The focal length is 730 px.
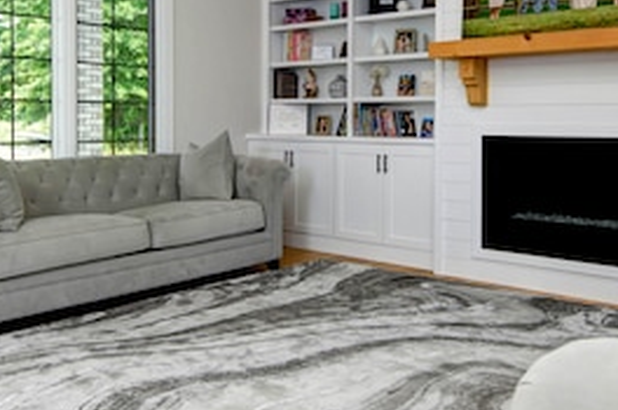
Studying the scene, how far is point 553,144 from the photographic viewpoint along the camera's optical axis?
4441 millimetres

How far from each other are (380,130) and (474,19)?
4.36ft

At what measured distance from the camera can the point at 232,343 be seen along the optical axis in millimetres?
3459

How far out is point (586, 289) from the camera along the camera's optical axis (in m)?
4.37

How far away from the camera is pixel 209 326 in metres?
3.74

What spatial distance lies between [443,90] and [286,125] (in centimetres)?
175

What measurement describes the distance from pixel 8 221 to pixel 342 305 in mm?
1798

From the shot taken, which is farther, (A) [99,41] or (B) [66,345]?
(A) [99,41]

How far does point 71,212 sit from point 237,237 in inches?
40.5

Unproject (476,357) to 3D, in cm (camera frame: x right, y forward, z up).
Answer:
(73, 321, -65)

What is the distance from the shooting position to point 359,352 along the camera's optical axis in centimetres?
329

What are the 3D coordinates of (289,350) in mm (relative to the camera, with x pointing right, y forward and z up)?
(-79, 3342, -633)

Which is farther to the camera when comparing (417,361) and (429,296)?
(429,296)

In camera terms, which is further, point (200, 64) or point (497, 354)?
point (200, 64)

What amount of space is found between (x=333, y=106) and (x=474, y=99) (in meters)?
1.73

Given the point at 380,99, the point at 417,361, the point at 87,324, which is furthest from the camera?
the point at 380,99

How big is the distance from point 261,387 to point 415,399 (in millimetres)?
591

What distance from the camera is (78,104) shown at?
206 inches

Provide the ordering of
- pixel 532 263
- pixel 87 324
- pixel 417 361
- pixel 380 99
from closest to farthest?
pixel 417 361, pixel 87 324, pixel 532 263, pixel 380 99

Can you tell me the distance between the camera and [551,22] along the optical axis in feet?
13.9

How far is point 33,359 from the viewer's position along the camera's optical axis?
10.8 feet

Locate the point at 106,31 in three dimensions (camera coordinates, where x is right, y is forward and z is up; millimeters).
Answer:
(-1469, 5364, 1276)

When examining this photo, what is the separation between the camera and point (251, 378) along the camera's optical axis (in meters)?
3.00
